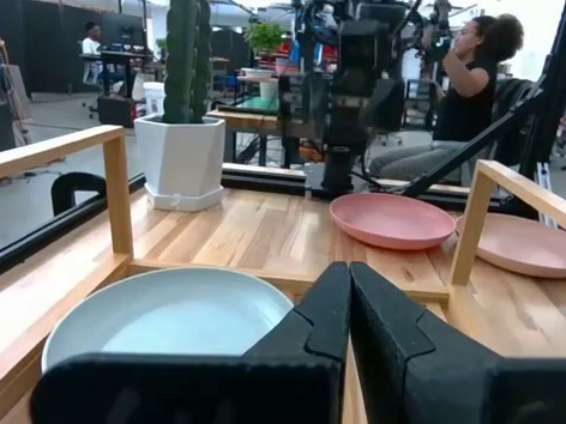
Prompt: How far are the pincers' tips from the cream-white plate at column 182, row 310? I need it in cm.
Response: 31.8 centimetres

